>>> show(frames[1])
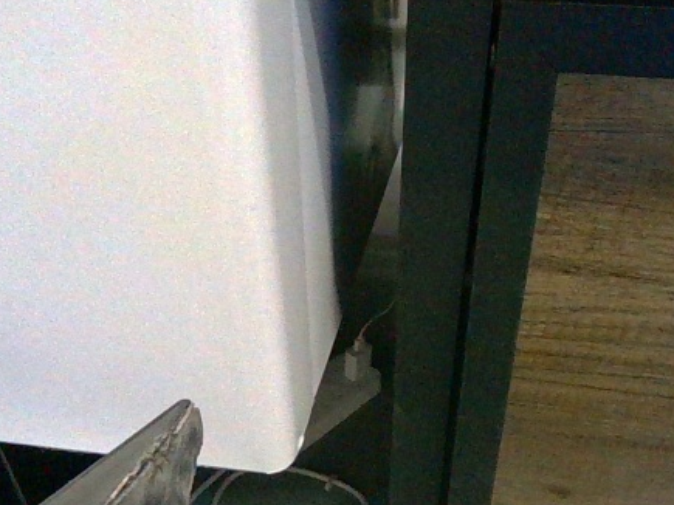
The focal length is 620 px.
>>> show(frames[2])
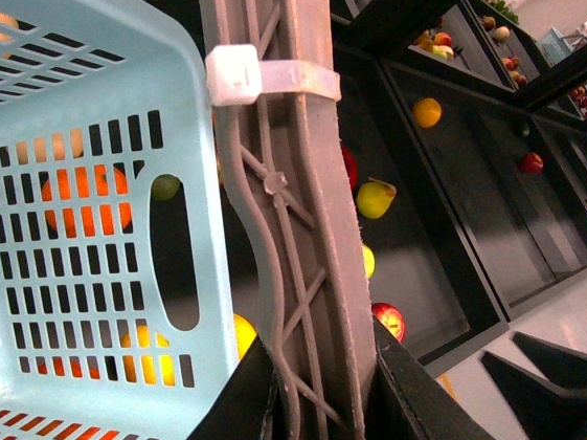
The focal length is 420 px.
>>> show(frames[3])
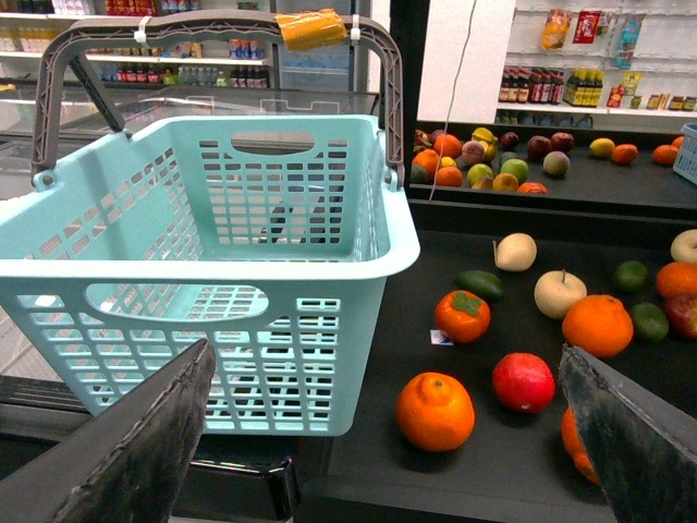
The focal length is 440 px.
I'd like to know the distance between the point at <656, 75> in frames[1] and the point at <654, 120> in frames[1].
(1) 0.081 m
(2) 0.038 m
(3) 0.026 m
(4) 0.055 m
3
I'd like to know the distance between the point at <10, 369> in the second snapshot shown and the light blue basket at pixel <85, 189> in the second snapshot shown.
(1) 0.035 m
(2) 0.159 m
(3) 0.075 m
2
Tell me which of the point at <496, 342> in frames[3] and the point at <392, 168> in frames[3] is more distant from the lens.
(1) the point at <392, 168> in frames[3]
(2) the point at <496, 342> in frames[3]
2
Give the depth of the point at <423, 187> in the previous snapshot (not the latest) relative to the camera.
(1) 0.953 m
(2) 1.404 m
1
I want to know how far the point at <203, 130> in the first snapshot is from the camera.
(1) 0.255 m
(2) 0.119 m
1
